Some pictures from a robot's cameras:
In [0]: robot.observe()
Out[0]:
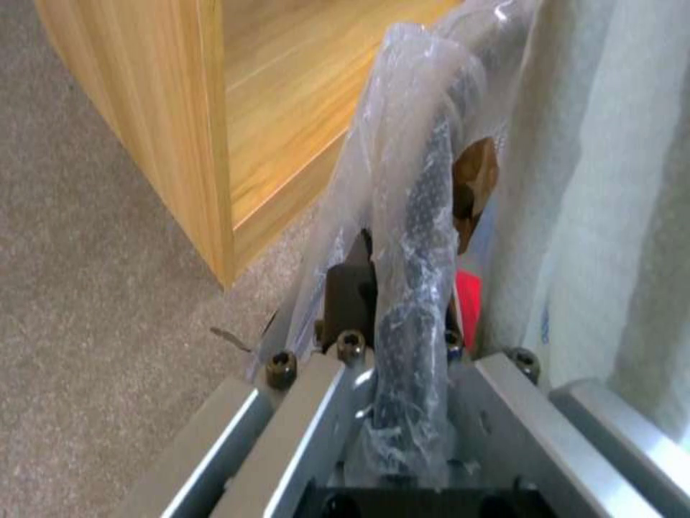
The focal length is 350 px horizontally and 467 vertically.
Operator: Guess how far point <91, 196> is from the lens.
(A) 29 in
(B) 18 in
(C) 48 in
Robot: B
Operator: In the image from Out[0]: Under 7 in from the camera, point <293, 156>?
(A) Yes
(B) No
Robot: B
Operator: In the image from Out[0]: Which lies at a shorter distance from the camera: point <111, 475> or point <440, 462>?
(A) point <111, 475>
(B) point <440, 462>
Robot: B
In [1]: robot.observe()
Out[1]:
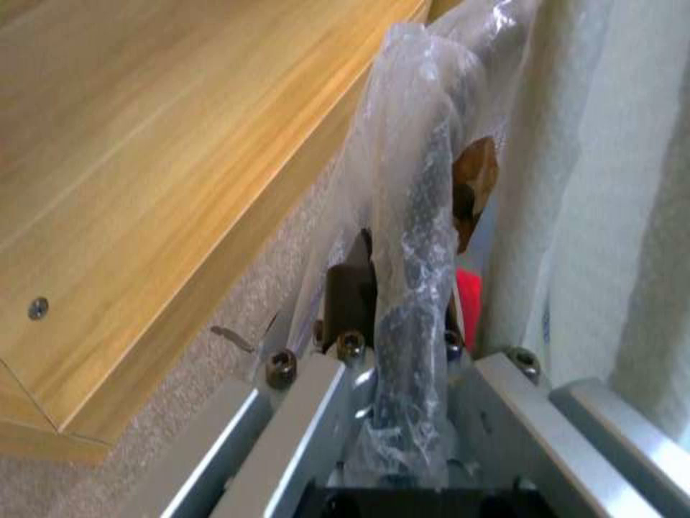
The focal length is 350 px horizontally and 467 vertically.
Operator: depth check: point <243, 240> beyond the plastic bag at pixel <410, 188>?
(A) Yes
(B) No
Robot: A
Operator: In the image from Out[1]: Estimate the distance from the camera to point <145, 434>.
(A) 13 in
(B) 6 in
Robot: A
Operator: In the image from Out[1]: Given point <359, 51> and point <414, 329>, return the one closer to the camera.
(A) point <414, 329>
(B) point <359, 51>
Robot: A
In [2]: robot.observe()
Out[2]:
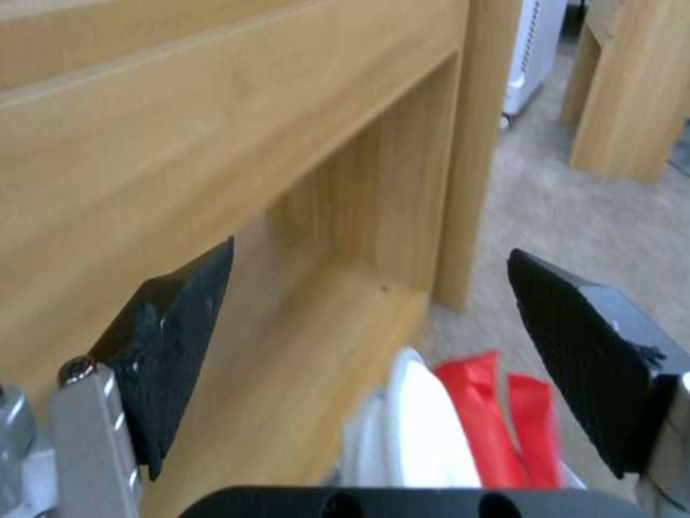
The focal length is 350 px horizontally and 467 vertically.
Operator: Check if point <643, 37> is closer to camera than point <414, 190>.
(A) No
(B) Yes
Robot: A
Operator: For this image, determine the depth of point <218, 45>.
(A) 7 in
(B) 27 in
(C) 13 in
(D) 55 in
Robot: A
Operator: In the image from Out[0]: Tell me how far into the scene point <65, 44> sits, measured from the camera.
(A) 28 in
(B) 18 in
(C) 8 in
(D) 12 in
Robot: B
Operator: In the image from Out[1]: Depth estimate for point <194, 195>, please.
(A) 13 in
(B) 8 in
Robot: A
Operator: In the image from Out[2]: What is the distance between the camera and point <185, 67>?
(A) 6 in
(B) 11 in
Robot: A
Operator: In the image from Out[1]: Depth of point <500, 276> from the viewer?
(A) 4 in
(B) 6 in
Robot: A
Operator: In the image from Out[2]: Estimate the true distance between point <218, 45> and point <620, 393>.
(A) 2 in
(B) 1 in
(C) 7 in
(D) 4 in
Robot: C
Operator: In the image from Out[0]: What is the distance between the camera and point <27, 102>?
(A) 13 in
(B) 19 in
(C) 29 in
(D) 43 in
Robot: B
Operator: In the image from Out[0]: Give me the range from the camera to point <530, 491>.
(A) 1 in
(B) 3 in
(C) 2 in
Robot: B
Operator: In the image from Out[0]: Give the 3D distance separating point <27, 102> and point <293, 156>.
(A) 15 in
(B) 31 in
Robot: A
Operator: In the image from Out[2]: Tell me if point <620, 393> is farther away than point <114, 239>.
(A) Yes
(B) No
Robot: B
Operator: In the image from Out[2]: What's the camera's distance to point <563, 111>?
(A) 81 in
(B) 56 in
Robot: B
